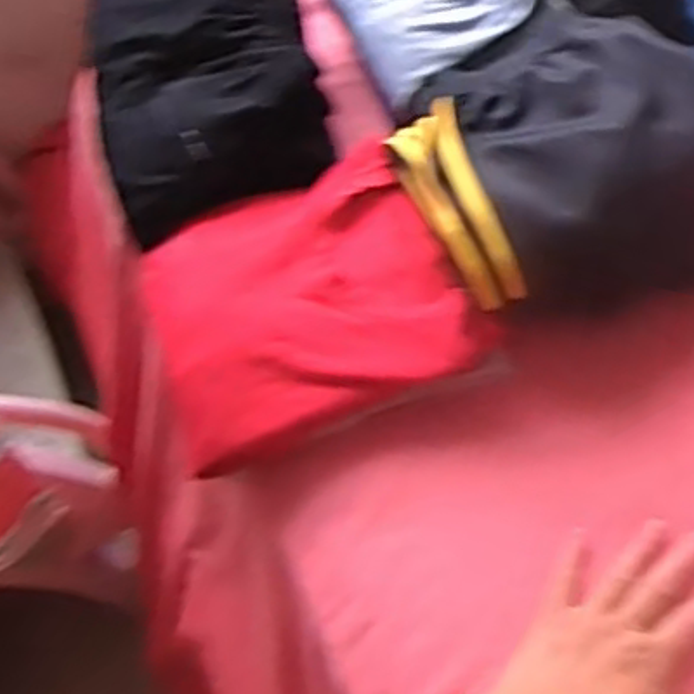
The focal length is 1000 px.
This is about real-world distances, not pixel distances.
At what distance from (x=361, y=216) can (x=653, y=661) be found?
36.8 cm

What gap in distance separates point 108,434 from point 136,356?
10.5 cm

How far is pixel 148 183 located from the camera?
2.590 ft

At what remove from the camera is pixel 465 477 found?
0.675 m

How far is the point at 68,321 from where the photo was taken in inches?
42.67

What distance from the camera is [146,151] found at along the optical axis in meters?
0.778

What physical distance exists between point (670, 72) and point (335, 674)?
17.91 inches

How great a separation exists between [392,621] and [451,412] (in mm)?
134

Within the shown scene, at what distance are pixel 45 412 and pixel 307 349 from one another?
31.9 centimetres

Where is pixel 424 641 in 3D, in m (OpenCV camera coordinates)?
(0.049, 0.169, 0.633)

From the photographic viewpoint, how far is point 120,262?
2.965ft

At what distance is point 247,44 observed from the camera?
0.850 metres

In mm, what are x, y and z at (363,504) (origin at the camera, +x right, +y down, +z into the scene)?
(14, 98, 686)

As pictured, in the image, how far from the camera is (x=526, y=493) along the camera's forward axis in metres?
0.663

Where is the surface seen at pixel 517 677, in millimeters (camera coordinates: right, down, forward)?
(95, 174, 576)

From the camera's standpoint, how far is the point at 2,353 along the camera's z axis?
3.982ft

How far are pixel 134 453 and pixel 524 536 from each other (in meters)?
0.398

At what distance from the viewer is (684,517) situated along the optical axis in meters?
0.640
